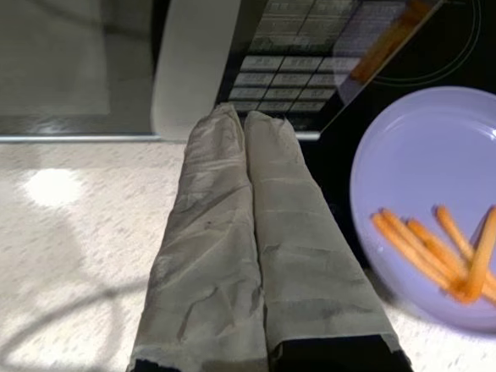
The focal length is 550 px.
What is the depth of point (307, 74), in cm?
33.2
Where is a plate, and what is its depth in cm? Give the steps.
Pixel: (456, 149)
Edge pixels: (472, 89), (472, 332)
Apparent size = 332 - 89 = 243 px
Physical size: about 19.8 cm
Depth = focal length * physical size / apparent size = 550 * 19.8 / 243 = 44.8 cm
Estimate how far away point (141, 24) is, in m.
0.275
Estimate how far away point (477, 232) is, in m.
0.439
